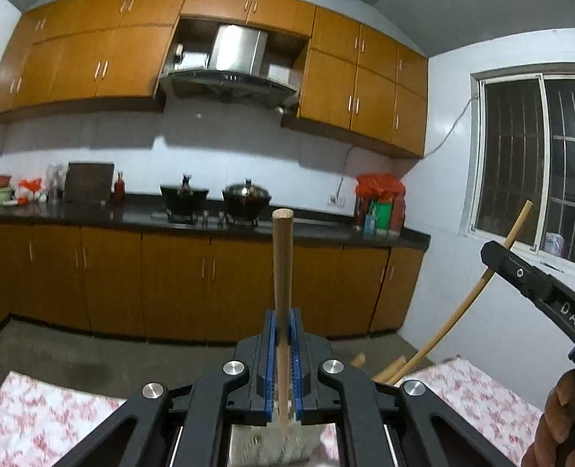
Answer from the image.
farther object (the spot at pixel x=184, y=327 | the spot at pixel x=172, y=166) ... spot at pixel x=172, y=166
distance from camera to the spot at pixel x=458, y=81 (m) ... 1.49
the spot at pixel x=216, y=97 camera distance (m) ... 1.64
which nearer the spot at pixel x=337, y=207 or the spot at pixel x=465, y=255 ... spot at pixel x=465, y=255
